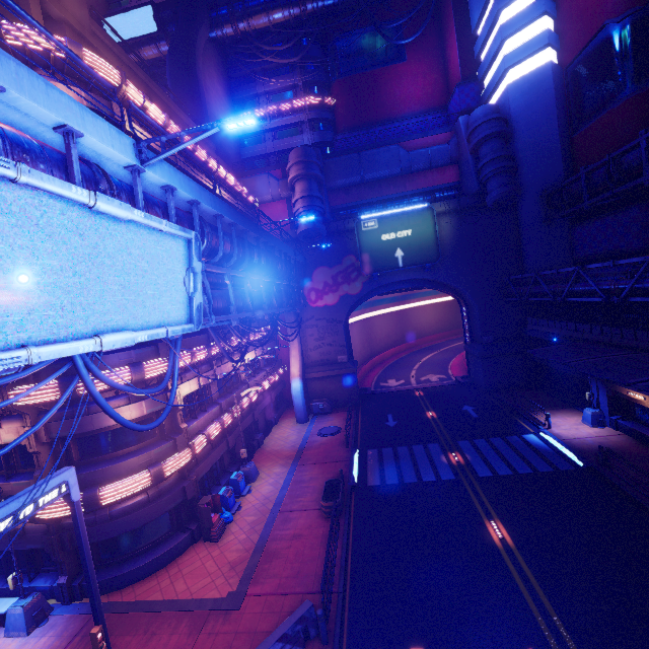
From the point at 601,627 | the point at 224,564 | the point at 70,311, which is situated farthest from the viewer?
the point at 224,564

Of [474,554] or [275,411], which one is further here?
[275,411]

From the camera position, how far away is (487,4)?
3086 centimetres

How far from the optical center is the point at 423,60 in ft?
131

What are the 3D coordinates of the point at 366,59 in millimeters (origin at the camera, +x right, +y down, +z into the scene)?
(5317, -33505, 41000)

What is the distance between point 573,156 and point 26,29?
34914mm

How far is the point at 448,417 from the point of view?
27.2 m

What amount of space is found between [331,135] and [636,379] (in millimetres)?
40984

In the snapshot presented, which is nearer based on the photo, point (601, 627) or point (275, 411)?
point (601, 627)

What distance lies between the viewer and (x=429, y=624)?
10703 mm

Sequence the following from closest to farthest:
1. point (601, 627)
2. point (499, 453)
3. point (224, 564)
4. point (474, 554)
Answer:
point (601, 627) < point (474, 554) < point (224, 564) < point (499, 453)

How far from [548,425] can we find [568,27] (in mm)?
30151

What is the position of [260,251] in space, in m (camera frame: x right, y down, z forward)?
(-3.68, -4.14, 18.55)

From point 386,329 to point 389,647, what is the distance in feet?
161

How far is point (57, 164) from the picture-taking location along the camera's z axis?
650 cm

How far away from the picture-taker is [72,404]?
1369 cm

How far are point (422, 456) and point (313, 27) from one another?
2007 inches

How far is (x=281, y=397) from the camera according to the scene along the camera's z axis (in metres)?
36.4

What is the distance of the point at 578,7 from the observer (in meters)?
23.8

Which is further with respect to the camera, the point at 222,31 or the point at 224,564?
the point at 222,31

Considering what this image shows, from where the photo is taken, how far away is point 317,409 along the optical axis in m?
32.0

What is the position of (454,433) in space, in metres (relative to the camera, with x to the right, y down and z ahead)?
(9.66, 8.08, 24.06)

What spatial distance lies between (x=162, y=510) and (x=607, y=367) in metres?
22.0
